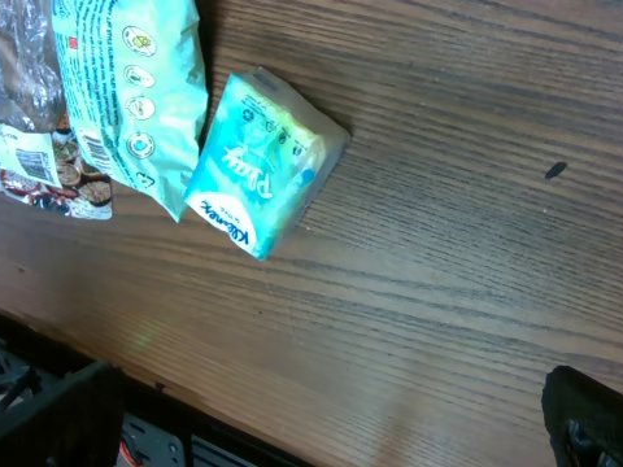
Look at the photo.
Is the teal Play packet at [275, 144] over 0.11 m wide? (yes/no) No
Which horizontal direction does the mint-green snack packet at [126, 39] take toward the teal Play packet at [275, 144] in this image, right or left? right
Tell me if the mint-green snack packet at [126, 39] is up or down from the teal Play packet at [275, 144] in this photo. up
